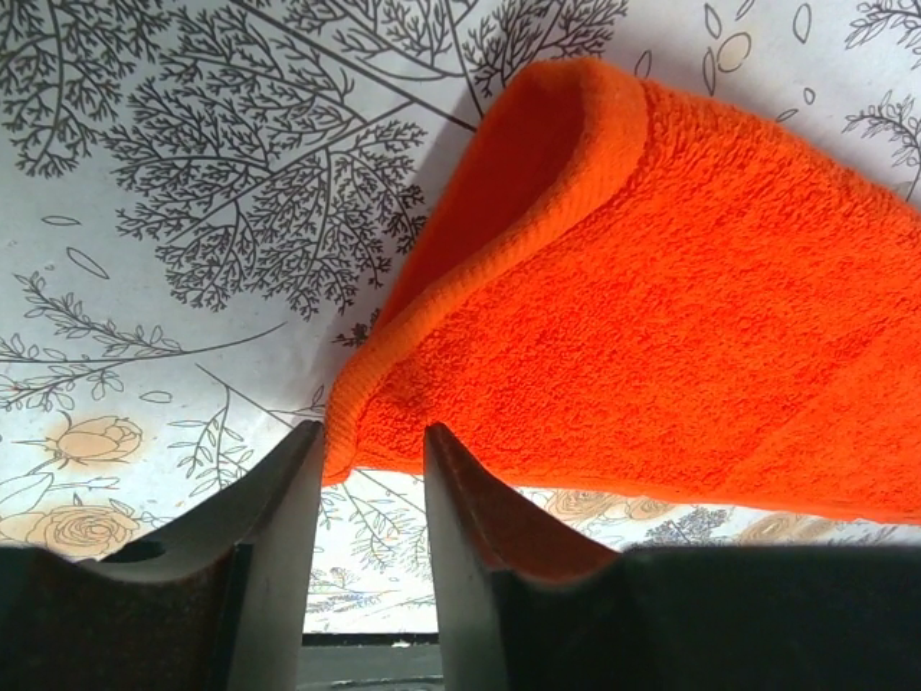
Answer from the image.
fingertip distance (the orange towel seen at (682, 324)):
9.0 cm
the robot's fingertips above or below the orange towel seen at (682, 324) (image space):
below
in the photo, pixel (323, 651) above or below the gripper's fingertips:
below
